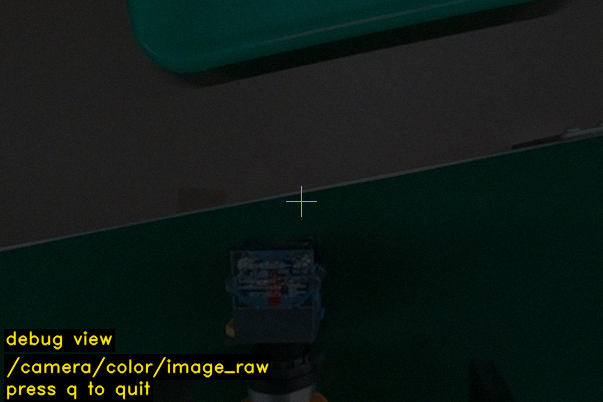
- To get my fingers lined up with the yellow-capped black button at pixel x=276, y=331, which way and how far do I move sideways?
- 2.1 cm left
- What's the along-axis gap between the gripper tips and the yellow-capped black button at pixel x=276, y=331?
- approximately 0.9 cm
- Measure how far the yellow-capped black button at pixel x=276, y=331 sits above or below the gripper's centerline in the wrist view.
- 1.1 cm up
